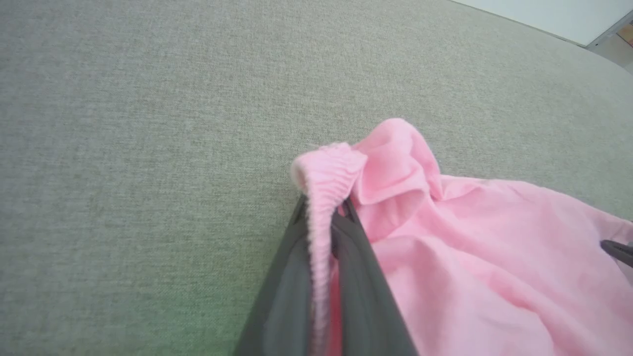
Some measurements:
Can you tell me whether the point at (162, 312) or the point at (528, 98) is closer to the camera?
The point at (162, 312)
Can you tell me whether the point at (116, 30) or the point at (438, 16) is closer to the camera?
The point at (116, 30)
Can you tell me whether the point at (450, 112) or the point at (551, 95) is closer to the camera?
The point at (450, 112)
Determine whether the point at (64, 51) is positioned at a distance of less than 8 centimetres from the camera.
No
How far off is the point at (528, 98) from the point at (116, 30)?
34.3 centimetres
